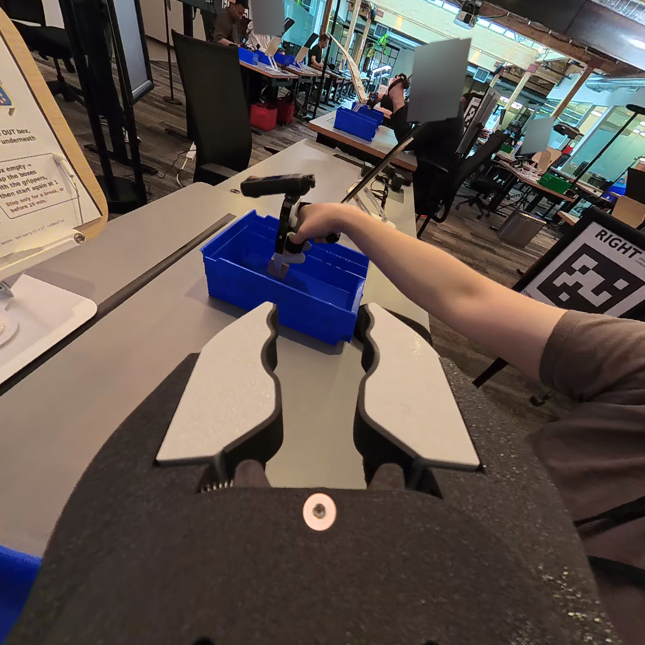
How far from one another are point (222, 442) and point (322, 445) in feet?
1.160

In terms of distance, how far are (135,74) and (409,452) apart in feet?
3.579

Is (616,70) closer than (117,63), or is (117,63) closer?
(117,63)

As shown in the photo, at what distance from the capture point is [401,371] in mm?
87

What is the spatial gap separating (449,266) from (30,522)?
56.5 cm

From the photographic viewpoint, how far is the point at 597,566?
0.263 meters

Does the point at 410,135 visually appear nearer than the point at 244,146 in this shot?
Yes

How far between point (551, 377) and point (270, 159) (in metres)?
1.352

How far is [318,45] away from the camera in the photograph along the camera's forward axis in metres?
4.545

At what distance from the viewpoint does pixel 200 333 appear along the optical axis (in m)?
0.453

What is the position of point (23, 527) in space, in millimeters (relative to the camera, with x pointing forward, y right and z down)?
(249, -275, 189)

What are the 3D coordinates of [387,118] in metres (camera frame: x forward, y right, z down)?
(2.558, 0.618, -1.932)

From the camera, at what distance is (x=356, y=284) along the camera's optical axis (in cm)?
63.8

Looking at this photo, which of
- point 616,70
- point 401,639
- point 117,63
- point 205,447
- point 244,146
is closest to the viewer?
point 401,639

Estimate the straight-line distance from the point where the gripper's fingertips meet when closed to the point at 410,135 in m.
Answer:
0.937

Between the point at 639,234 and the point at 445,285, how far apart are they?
0.544 metres

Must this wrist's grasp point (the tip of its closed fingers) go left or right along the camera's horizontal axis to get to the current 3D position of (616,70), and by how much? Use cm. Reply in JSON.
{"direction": "right", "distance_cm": 519.1}

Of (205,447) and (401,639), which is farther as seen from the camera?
(205,447)

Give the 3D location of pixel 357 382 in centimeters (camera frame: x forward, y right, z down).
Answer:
(48.1, 6.2, 10.7)

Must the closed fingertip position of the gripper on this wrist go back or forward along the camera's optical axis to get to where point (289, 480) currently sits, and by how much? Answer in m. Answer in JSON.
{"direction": "forward", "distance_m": 0.198}

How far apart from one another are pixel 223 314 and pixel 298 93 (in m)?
6.167

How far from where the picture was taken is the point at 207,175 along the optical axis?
3.862 ft

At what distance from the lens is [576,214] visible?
472.2cm

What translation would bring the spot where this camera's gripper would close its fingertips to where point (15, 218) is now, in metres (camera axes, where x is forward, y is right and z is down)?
(0.134, -0.315, -0.099)

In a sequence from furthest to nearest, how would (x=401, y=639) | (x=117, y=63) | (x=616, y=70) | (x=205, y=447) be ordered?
(x=616, y=70) → (x=117, y=63) → (x=205, y=447) → (x=401, y=639)

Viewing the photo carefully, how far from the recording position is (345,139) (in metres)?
1.717

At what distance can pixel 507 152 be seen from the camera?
480.8 centimetres
